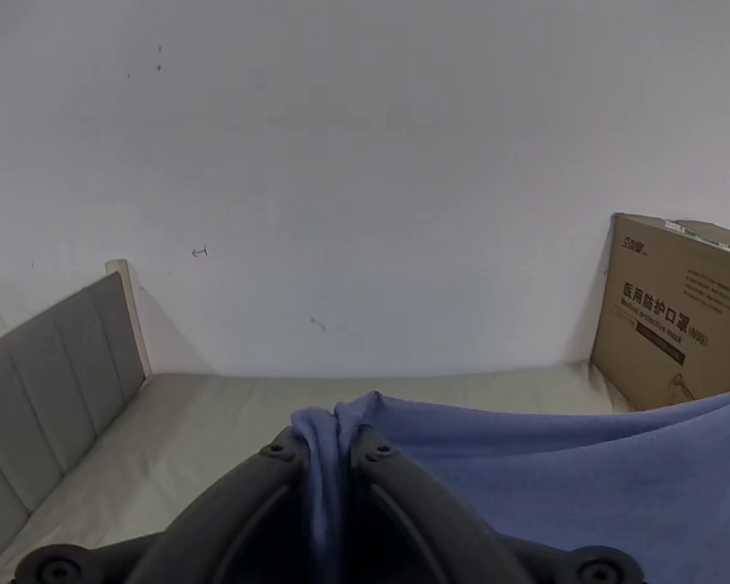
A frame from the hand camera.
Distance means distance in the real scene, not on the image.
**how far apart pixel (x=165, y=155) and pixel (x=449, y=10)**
About 875mm.

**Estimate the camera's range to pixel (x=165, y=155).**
About 872mm.

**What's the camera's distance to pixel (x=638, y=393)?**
About 856mm.

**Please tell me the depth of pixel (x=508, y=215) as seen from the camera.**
About 964mm.

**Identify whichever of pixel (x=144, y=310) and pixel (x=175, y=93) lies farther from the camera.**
Pixel (x=144, y=310).

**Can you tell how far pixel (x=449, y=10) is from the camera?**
About 762mm.

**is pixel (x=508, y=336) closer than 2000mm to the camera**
Yes.

